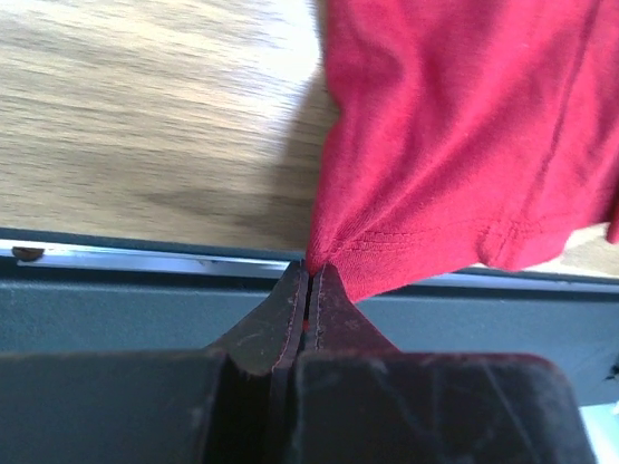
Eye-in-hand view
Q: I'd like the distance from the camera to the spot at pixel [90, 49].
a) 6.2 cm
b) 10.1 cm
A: b) 10.1 cm
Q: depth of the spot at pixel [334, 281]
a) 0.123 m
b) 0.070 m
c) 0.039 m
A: a) 0.123 m
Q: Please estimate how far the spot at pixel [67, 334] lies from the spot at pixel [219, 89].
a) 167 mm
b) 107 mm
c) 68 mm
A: b) 107 mm
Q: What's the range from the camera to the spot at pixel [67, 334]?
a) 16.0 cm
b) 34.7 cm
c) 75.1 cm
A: a) 16.0 cm
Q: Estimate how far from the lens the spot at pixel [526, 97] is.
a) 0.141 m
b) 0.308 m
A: a) 0.141 m
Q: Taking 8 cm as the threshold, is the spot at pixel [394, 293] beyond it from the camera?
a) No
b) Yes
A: b) Yes
